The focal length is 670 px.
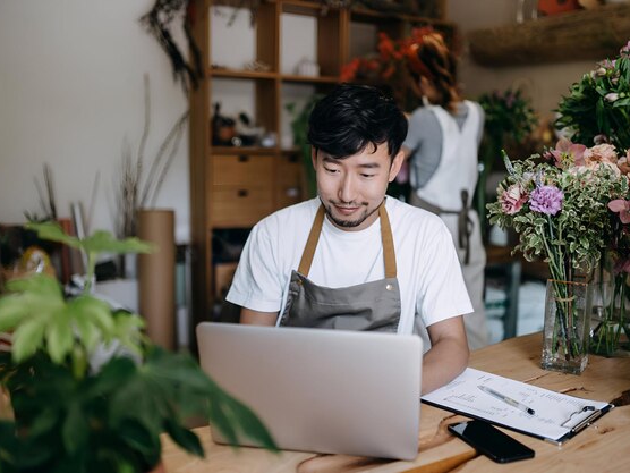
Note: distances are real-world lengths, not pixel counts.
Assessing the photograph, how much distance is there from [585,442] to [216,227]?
295 cm

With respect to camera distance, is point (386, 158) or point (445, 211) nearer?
point (386, 158)

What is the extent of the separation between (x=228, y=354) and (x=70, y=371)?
358mm

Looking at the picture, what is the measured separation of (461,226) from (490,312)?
0.73 meters

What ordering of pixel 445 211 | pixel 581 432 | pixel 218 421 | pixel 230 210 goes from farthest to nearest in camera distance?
pixel 230 210
pixel 445 211
pixel 581 432
pixel 218 421

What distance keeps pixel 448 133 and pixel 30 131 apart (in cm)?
228

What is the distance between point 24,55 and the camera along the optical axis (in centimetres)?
365

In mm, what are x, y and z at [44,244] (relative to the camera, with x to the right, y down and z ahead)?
(-1415, 42, 3527)

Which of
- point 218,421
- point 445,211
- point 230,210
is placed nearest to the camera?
point 218,421

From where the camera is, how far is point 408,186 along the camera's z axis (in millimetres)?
3502

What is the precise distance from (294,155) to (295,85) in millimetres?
554

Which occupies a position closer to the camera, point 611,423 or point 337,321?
point 611,423

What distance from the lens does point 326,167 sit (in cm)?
175

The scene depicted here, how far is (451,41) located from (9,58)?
8.90 ft

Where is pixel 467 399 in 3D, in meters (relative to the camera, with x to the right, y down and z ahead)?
(0.33, 0.35, 1.43)

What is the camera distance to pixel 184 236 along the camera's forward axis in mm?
4245

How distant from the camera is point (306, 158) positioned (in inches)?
156

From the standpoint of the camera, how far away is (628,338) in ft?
5.67

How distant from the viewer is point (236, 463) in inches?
45.8

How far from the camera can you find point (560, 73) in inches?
149

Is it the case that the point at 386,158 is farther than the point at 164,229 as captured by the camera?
No

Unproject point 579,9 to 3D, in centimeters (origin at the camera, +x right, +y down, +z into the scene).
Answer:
(139, -119, 350)

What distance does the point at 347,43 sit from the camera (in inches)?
164
